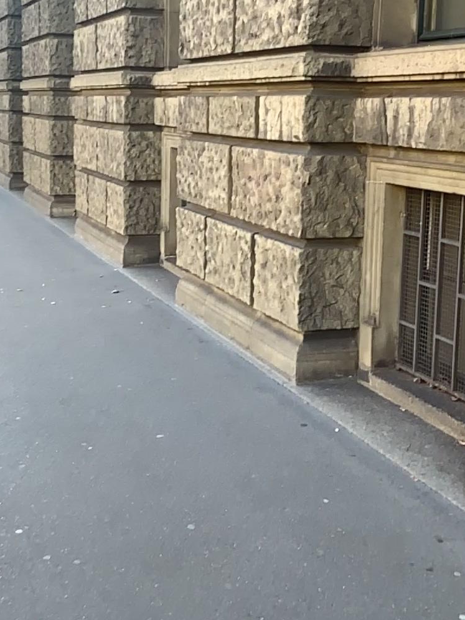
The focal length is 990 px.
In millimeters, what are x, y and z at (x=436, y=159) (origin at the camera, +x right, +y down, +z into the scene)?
(933, -690, 4523)

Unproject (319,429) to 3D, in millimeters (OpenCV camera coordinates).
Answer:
(415, 568, 4785)

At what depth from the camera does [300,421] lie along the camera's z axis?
493 centimetres

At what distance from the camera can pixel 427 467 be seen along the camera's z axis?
168 inches

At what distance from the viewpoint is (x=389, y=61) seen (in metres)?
4.75

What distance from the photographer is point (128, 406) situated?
4.98 meters

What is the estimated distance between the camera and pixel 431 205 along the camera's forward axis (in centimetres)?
486

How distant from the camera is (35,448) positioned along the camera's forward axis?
14.2ft

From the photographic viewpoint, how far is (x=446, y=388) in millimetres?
4934

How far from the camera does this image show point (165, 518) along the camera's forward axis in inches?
144

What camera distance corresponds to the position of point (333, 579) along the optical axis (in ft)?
10.7
